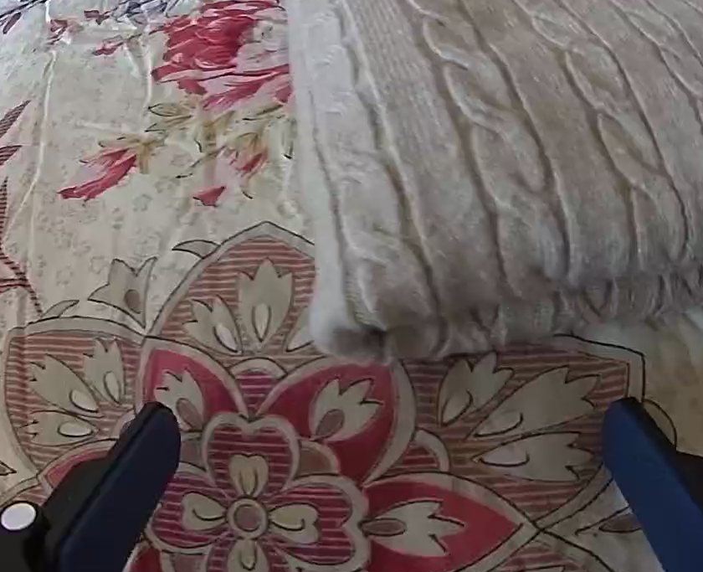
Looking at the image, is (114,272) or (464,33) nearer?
(464,33)

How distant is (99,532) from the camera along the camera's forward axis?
0.244 ft

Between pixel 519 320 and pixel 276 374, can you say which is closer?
pixel 519 320

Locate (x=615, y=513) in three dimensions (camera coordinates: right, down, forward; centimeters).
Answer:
(5.7, 5.1, 9.5)

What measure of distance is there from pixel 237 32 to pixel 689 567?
0.24m

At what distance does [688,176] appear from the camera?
0.09m

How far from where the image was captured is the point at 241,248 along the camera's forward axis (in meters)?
0.14

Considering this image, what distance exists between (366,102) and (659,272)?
0.235ft

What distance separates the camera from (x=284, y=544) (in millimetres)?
105

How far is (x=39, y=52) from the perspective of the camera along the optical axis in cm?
23.0

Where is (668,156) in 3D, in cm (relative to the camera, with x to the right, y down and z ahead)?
(6.5, -2.7, 9.0)

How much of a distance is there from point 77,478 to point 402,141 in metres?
0.09

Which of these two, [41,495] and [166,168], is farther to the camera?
[166,168]

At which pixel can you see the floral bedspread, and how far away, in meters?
(19, 263), 0.158 meters

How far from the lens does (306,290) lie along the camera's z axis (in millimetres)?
135

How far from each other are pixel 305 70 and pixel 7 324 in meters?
0.13

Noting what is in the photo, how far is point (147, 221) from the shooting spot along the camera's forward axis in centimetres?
15.5

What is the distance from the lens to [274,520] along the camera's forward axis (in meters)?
0.11

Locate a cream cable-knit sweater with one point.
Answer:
(605, 121)
